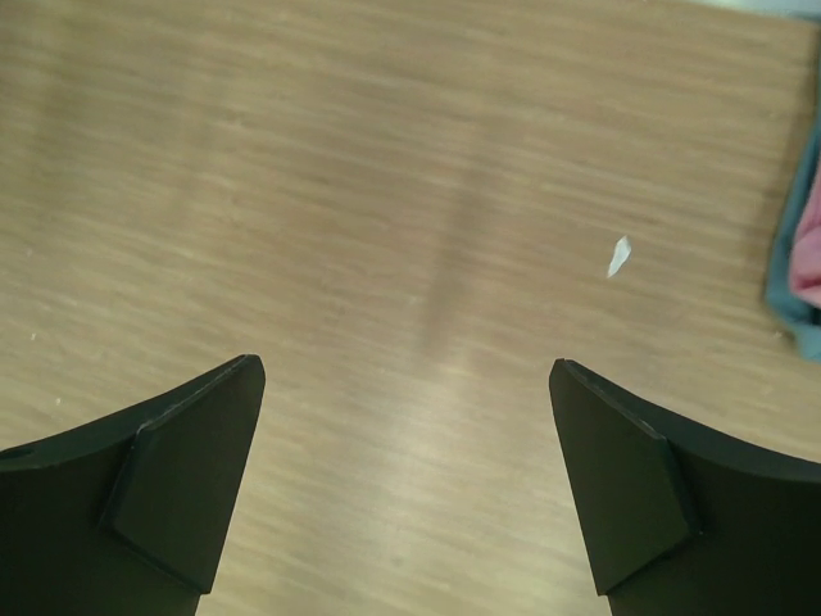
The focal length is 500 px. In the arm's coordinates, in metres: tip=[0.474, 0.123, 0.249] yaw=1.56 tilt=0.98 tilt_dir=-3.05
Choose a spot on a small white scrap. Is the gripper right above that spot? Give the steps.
Small white scrap: pixel (622, 249)
Going straight down, the gripper lands at: (456, 362)
Gap right in the picture ≈ 0.119 m
Gap up in the picture ≈ 0.079 m
Picture right, in the arm's axes = (cos(yaw), sin(yaw)) = (cos(1.56), sin(1.56)) = (0.011, 1.000)
Picture up, in the arm's axes = (-sin(yaw), cos(yaw)) = (-1.000, 0.011)
Move = gap right × picture right + gap up × picture up = 0.119 × (0.011, 1.000) + 0.079 × (-1.000, 0.011) = (-0.078, 0.120) m
Goal = tip + move = (0.474, 0.123) + (-0.078, 0.120) = (0.396, 0.243) m
Distance to move = √((-0.078)² + 0.120²) = 0.143 m
Lined up (within 0.02 m)? 0.143 ≥ 0.02, so no
